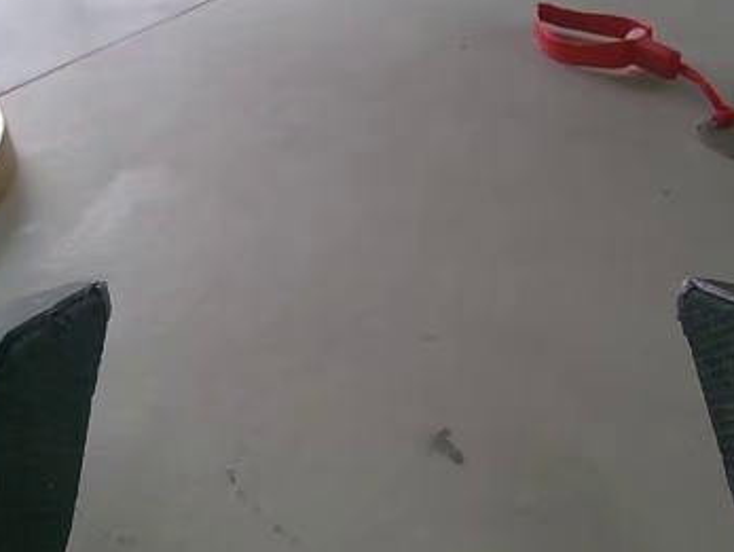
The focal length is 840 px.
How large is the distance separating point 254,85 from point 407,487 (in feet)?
0.591

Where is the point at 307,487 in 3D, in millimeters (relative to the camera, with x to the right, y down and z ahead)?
(-10, 36, 144)

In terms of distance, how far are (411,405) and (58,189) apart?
0.426ft

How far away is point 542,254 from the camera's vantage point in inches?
7.79

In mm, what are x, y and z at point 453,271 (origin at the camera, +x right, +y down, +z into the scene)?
(20, -1, 193)

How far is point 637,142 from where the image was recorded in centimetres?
24.1

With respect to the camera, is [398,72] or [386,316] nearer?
[386,316]

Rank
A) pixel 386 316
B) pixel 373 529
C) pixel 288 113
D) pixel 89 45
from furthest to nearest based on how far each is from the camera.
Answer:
pixel 89 45 → pixel 288 113 → pixel 386 316 → pixel 373 529

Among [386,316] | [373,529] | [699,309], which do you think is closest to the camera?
[699,309]

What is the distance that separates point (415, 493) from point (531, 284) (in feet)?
0.212

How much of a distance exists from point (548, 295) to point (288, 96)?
13.0 cm

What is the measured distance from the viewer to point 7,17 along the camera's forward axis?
0.356 m

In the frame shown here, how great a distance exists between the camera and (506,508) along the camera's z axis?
13.9cm

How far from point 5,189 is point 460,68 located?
0.153 m

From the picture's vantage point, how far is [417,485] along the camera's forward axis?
0.144 metres

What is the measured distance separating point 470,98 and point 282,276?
10.8 centimetres

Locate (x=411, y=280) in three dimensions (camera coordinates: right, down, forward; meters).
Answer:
(0.010, 0.001, 0.191)

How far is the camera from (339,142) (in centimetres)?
24.8

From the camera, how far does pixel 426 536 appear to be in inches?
5.34

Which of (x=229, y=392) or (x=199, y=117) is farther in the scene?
(x=199, y=117)

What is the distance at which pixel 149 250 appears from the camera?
205 millimetres

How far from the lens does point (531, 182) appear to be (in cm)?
22.5

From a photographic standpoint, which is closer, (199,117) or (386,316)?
(386,316)
